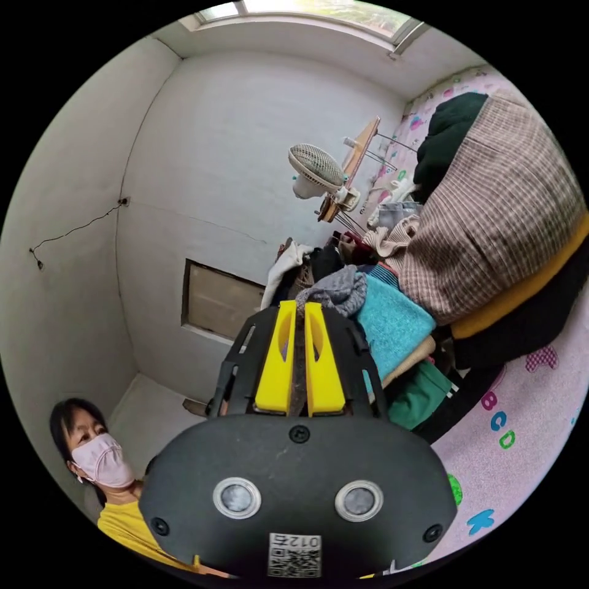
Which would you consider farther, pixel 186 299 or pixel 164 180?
pixel 186 299

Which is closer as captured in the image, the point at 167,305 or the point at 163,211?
the point at 163,211

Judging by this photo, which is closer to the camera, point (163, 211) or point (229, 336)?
point (163, 211)

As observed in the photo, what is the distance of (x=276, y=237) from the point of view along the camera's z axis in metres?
1.973

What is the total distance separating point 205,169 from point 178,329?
7.767ft

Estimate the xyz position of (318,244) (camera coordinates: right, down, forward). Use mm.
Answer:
(283, -682, 2036)

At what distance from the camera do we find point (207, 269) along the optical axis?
2.171 m

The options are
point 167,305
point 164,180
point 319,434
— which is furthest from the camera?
point 167,305

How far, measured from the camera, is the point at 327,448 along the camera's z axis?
0.039m

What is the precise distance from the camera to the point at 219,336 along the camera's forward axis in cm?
269.8

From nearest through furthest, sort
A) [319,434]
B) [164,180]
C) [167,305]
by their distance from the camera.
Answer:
[319,434], [164,180], [167,305]

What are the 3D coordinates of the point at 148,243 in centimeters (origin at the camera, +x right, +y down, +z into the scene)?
(-200.2, -77.5, 176.1)

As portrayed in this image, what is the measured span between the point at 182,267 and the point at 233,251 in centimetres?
77.1

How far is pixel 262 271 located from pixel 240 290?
1.521ft

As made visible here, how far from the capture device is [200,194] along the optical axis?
5.216 feet

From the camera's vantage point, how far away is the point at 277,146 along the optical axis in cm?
140.8

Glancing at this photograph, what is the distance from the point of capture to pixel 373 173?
1.495m

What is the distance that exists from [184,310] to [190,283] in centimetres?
49.1

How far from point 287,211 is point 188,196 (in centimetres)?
120.2

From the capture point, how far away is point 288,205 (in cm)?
178.0

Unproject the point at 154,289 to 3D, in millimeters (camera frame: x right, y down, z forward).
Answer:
(-2132, -166, 2092)

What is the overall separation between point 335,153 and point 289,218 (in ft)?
2.973

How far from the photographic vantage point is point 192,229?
1787mm
